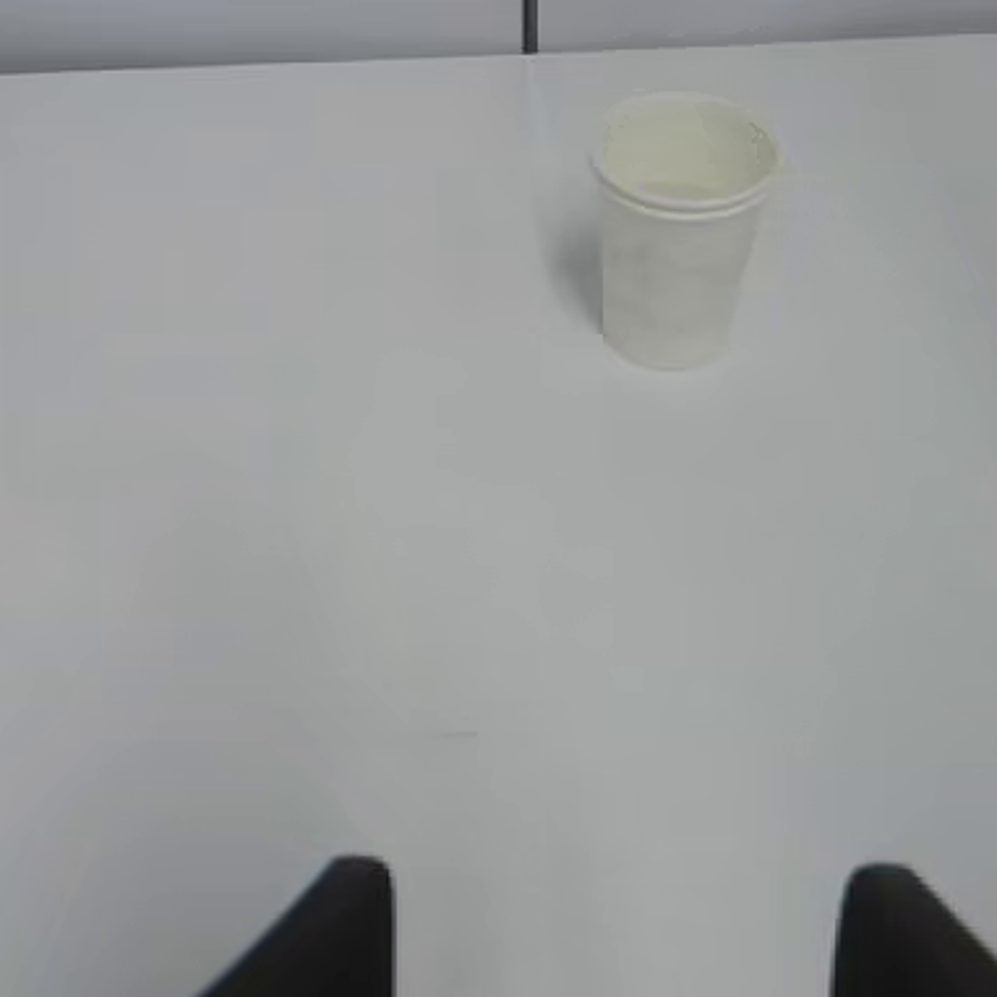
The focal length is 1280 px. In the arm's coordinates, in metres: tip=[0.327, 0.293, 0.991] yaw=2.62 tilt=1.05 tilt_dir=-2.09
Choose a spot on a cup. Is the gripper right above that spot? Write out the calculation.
Cup: pixel (682, 157)
Where the gripper would land: below the picture
Error right in the picture: about 0.026 m
Error up in the picture: about 0.398 m
Picture right, in the arm's axes = (cos(yaw), sin(yaw)) = (cos(2.62), sin(2.62)) = (-0.867, 0.498)
Picture up, in the arm's axes = (-sin(yaw), cos(yaw)) = (-0.498, -0.867)
Move = error right * picture right + error up * picture up = 0.026 * (-0.867, 0.498) + 0.398 * (-0.498, -0.867) = (-0.221, -0.332) m
Target = tip + move = (0.327, 0.293) + (-0.221, -0.332) = (0.106, -0.039) m
Distance to move = sqrt((-0.221)^2 + (-0.332)^2) = 0.399 m
Lined up (within 0.02 m)? 0.399 >= 0.02, so no
